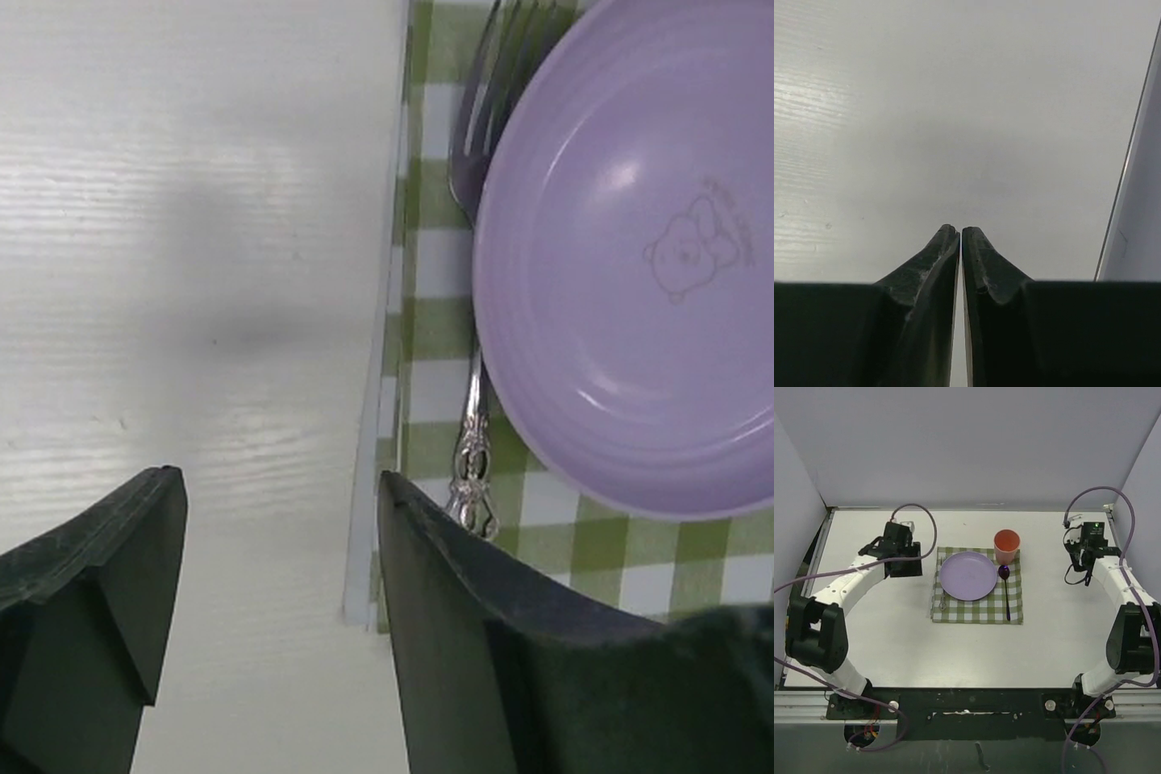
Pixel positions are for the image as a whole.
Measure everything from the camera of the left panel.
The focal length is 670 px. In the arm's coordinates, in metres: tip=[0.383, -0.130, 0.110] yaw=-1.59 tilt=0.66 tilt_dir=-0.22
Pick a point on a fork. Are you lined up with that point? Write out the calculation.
Fork: at (478, 401)
Going straight down, the gripper lands at: (249, 386)
Error right in the image ≈ 0.088 m
Error up in the image ≈ -0.007 m
Image right, in the arm's axes = (cos(yaw), sin(yaw)) = (cos(-1.59), sin(-1.59)) = (-0.019, -1.000)
Image up, in the arm's axes = (-sin(yaw), cos(yaw)) = (1.000, -0.019)
Move = error right × image right + error up × image up = 0.088 × (-0.019, -1.000) + (-0.007) × (1.000, -0.019) = (-0.009, -0.088) m
New position = tip + move = (0.383, -0.130) + (-0.009, -0.088) = (0.374, -0.218) m
Distance to move = √((-0.009)² + (-0.088)²) = 0.088 m
Lined up (within 0.02 m)? 0.088 ≥ 0.02, so no
